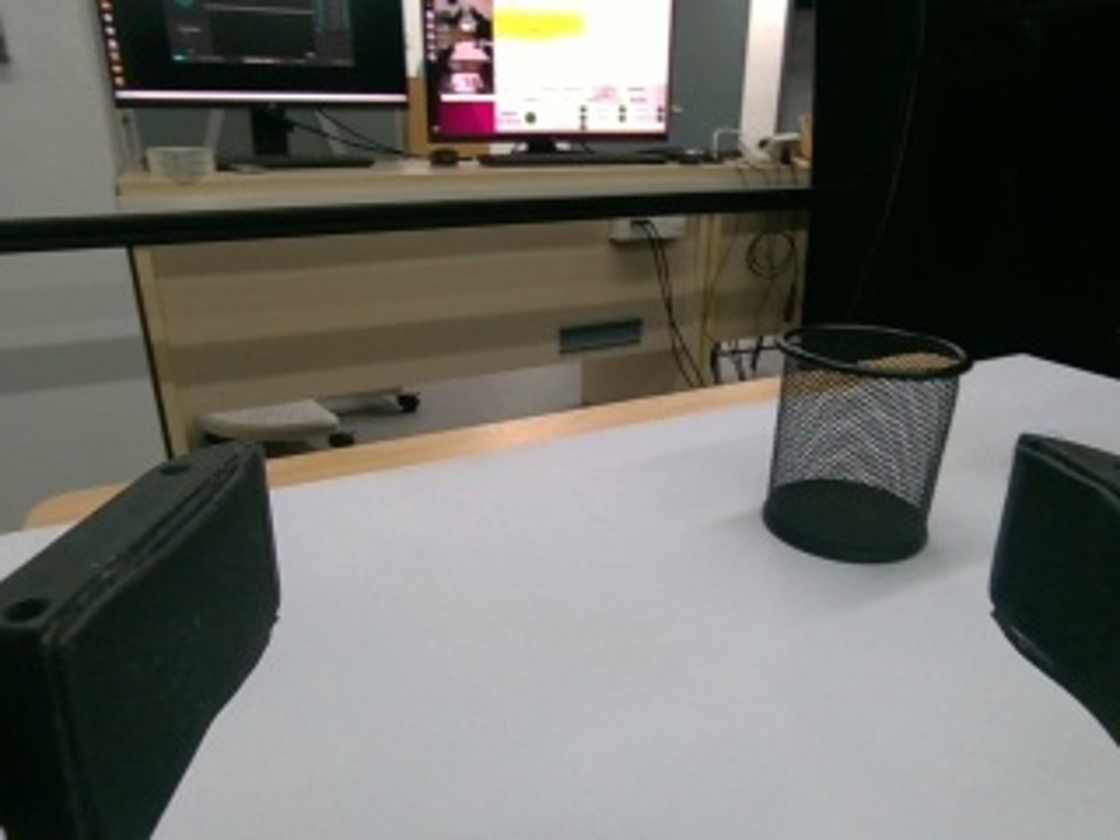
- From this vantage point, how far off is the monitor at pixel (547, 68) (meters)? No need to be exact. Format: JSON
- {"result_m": 1.79}
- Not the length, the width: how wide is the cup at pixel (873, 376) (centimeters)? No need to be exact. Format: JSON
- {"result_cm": 8}
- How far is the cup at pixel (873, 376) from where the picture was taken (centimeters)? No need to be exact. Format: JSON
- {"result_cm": 33}
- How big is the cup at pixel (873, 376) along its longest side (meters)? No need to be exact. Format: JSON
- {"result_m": 0.12}
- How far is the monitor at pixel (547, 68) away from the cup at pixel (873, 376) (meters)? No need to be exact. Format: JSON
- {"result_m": 1.67}
